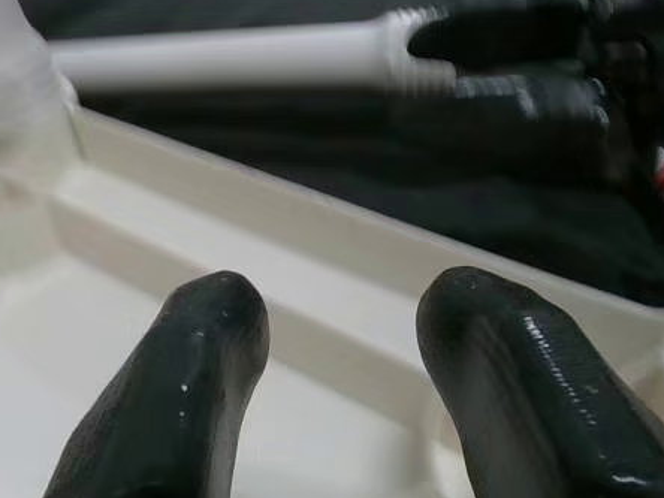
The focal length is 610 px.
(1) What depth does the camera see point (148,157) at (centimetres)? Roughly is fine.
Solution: 24 cm.
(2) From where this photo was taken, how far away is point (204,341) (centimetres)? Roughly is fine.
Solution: About 7 cm.
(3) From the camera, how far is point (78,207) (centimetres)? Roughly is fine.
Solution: That's 24 cm.
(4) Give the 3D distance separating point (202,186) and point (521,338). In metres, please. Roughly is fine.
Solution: ~0.18 m
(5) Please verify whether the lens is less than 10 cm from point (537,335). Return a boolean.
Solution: true
